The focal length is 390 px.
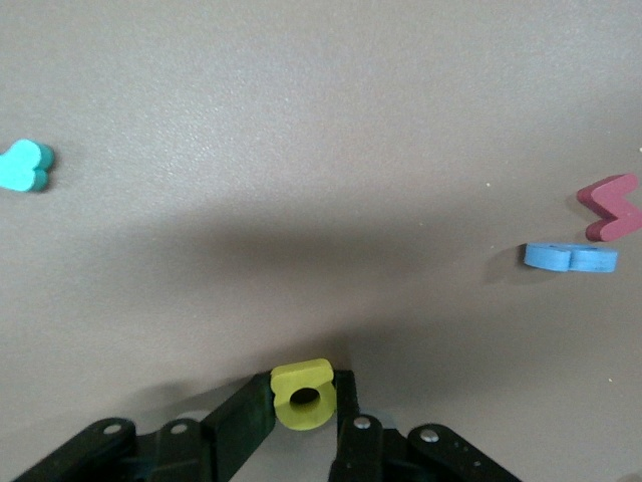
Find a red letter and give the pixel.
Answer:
[612, 205]

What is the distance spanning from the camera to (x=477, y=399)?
6.68 inches

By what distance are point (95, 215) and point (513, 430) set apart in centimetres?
19.4

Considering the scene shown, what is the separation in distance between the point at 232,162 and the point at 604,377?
19.1 cm

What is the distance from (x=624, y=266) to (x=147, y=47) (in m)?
0.213

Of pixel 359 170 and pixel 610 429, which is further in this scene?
pixel 610 429

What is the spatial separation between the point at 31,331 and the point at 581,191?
0.219m

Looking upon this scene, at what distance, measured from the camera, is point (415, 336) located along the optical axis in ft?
0.526

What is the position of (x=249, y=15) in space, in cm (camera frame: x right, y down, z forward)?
(-2.6, -7.9, 13.3)

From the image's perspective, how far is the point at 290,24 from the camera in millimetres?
136

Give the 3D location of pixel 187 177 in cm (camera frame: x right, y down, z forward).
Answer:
(-4.8, -2.4, 13.7)

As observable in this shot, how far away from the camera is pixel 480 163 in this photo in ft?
0.507

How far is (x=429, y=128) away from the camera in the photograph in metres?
0.149

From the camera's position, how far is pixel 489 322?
6.50 inches

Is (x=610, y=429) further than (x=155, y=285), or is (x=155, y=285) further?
(x=610, y=429)

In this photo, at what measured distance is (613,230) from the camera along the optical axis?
161 millimetres

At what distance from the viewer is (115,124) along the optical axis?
0.131 m

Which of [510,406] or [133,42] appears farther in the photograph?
[510,406]
